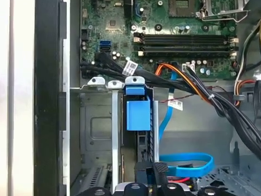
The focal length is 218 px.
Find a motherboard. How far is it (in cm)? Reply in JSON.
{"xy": [181, 9], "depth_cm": 34.1}
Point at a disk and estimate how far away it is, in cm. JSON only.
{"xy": [137, 114], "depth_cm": 19.2}
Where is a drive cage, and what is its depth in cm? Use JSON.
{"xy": [96, 120], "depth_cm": 34.4}
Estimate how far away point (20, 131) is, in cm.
34.1
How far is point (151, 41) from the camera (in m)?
0.33
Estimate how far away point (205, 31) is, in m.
0.34
